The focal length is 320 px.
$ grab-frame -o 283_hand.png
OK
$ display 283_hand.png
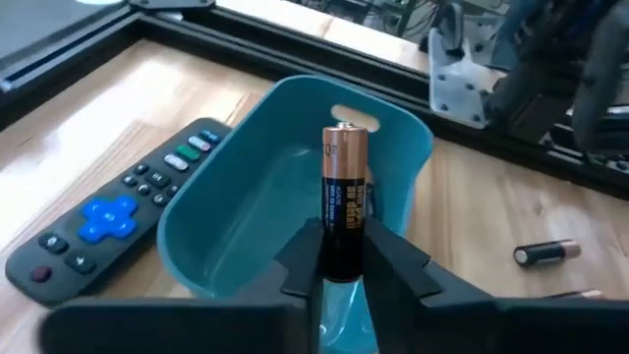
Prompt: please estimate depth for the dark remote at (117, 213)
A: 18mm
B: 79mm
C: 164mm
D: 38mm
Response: C

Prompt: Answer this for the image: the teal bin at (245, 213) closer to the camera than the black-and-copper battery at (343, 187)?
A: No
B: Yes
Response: A

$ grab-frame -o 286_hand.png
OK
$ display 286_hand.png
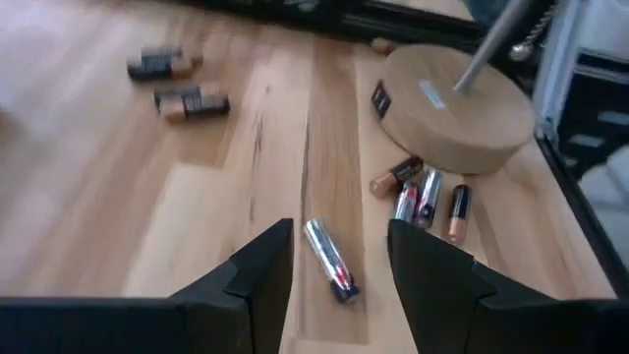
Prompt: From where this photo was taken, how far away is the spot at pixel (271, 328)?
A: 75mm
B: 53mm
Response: A

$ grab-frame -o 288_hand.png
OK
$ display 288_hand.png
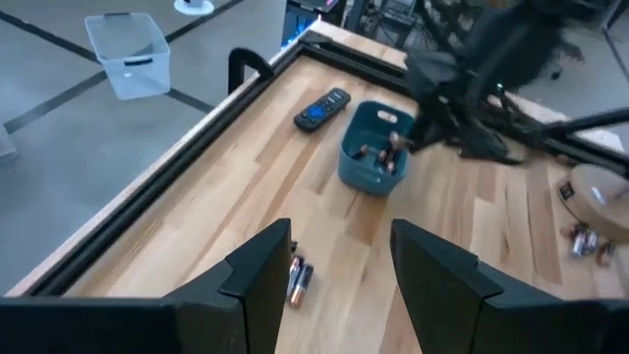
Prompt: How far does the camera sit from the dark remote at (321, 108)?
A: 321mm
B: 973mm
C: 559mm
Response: C

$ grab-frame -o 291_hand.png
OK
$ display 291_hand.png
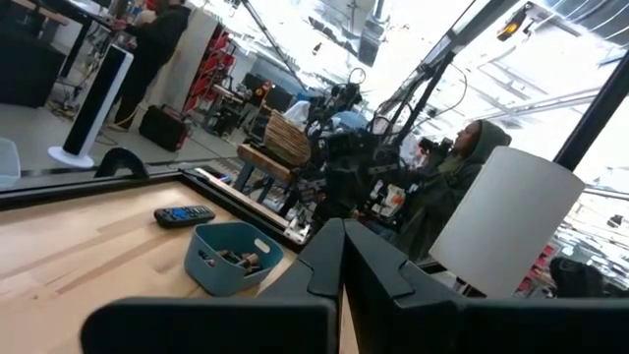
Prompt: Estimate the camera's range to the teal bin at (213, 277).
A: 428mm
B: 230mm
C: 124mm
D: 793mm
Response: A

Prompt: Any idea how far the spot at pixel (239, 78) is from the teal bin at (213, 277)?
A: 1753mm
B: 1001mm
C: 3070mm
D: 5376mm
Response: D

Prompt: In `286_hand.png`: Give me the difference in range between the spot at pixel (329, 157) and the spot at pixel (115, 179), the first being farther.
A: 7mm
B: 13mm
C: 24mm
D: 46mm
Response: D

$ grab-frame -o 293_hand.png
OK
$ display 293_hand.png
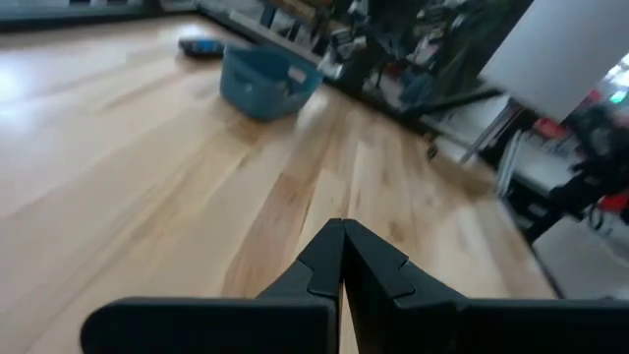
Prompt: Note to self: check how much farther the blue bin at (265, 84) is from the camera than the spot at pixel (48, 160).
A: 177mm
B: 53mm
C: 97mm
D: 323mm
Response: A

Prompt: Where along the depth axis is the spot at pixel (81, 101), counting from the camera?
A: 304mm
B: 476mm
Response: A

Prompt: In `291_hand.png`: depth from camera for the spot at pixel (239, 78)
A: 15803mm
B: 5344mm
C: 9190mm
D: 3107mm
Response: B

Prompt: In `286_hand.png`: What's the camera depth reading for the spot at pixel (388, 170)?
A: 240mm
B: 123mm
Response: A

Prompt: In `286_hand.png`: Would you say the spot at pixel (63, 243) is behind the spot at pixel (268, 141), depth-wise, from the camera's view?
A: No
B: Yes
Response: A

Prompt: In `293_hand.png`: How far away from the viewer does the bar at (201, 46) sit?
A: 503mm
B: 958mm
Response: A

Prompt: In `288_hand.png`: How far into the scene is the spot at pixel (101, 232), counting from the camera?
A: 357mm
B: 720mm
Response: A

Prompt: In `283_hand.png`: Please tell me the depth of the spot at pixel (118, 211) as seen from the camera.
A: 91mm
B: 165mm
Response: B

